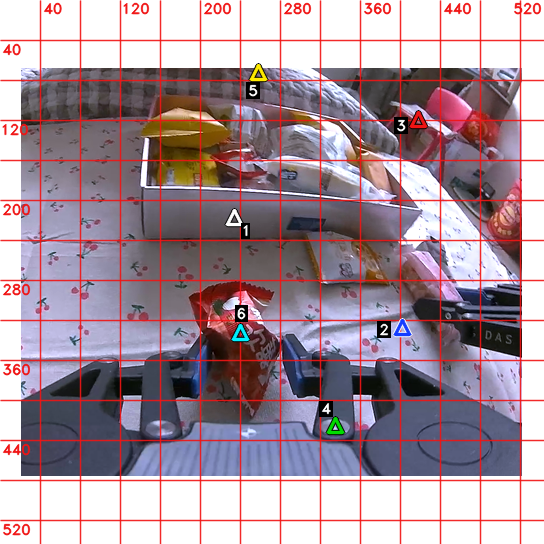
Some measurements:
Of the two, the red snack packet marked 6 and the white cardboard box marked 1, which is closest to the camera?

That's the red snack packet.

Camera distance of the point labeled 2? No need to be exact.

Approximately 22 centimetres.

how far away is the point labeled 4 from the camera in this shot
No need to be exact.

Estimated at 6 centimetres.

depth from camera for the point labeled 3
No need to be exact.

The point labeled 3 sits about 123 centimetres away.

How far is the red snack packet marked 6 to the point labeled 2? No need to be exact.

roughly 15 centimetres

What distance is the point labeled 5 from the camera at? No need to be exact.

It's about 37 centimetres away.

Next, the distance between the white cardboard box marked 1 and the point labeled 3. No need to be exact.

Roughly 150 centimetres.

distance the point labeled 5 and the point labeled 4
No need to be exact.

About 45 centimetres.

